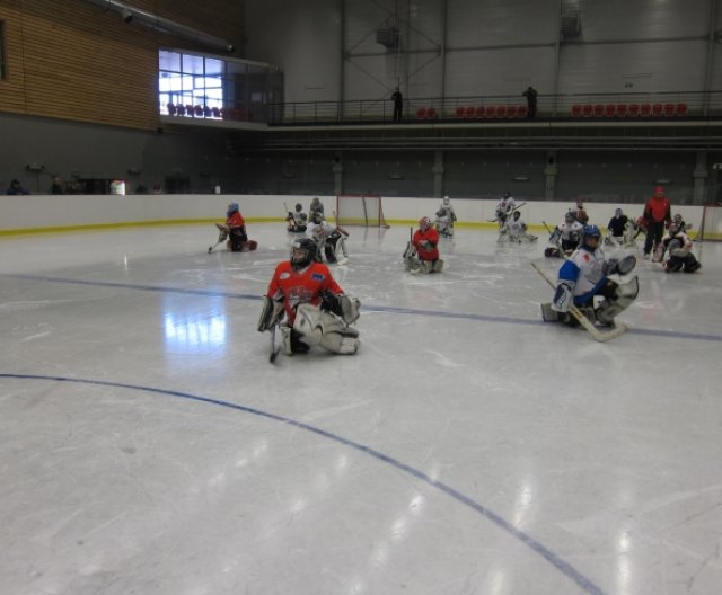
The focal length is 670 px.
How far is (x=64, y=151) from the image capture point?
2216 centimetres

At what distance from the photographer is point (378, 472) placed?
3.46m

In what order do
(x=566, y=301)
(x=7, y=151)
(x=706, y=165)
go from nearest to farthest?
(x=566, y=301) < (x=7, y=151) < (x=706, y=165)

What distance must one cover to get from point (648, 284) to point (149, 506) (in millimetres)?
9183

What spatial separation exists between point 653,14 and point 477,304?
22289 millimetres

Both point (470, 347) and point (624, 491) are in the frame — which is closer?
point (624, 491)

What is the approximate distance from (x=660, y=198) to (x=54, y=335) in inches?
480

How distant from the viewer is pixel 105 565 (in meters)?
2.60

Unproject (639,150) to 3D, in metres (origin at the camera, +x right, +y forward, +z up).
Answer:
(10.47, 25.08, 5.54)

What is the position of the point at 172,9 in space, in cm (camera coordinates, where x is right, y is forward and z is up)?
(-727, 2562, 1109)

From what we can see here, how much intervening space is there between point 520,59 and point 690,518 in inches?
1052

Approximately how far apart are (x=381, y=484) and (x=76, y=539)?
141 cm

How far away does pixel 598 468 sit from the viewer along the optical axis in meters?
3.56

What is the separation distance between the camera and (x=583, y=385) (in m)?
5.08

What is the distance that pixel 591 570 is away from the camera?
8.52 ft

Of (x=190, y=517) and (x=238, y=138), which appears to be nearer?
(x=190, y=517)

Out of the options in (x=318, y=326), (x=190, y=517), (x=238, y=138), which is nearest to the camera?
(x=190, y=517)

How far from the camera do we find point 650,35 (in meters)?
25.4

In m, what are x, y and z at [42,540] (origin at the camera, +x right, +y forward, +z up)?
(-1.33, 2.77, -1.01)

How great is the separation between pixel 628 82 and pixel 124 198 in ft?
62.8

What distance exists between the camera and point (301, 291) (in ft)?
18.5

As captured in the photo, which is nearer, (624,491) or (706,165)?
(624,491)

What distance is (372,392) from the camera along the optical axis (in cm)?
483
